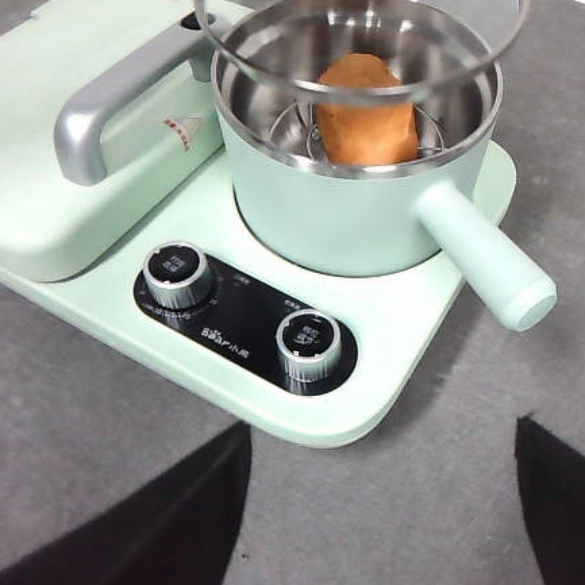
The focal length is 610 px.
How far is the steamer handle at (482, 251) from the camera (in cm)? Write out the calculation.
Physical size ≈ 8.7 cm
Opposite edges: (428, 189), (541, 318)
Size in pixels = sqrt((541 - 428)^2 + (318 - 189)^2) = 171 px
Distance from the camera = focal length * physical size / size in pixels = 610 * 8.7 / 171 = 31.0 cm
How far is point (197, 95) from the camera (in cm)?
38.7
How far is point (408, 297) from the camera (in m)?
0.35
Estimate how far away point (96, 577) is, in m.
0.07
